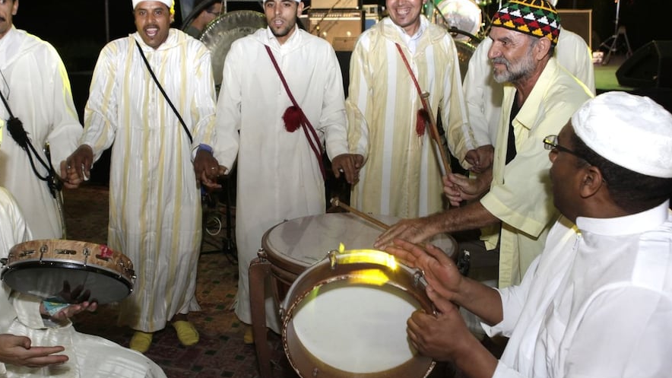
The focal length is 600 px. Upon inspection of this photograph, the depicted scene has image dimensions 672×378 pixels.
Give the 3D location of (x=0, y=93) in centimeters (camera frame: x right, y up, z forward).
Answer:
(-210, 60, 364)

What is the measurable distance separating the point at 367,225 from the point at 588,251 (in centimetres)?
135

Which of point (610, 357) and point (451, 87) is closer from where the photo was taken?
point (610, 357)

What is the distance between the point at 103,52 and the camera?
3.92 meters

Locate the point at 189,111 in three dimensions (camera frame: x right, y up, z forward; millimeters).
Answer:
(-995, 527, 4041)

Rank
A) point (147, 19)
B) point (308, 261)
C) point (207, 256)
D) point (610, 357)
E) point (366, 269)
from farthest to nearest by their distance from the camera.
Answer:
point (207, 256) > point (147, 19) > point (308, 261) > point (366, 269) > point (610, 357)

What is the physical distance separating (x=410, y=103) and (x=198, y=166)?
61.2 inches

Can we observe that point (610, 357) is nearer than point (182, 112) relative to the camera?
Yes

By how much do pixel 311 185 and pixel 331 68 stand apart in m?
0.82

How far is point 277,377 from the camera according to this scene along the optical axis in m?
3.75

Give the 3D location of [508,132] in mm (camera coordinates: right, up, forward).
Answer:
(880, 288, 3164)

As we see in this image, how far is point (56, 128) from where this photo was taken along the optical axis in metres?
3.85

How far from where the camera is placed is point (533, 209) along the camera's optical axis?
9.13 feet

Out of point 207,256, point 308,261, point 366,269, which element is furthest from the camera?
point 207,256

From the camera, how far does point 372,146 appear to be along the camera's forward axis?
442cm

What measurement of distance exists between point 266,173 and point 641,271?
288 centimetres

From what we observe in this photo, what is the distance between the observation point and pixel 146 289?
412 centimetres

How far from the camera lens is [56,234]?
398 cm

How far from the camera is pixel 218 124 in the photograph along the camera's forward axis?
162 inches

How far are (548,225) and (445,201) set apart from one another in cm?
177

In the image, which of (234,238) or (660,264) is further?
(234,238)

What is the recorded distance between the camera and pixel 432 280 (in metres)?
2.16

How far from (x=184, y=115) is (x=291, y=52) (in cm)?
84
